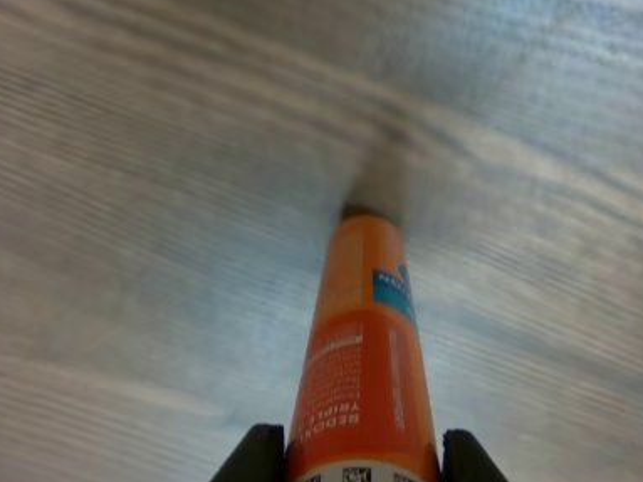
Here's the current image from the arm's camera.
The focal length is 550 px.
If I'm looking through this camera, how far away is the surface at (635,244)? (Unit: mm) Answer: 190
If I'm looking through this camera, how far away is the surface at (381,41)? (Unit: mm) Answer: 176
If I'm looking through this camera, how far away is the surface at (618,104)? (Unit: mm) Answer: 172
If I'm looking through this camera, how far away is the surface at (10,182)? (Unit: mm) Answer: 217
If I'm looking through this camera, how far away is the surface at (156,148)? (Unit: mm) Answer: 202
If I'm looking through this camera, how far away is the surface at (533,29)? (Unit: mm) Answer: 167
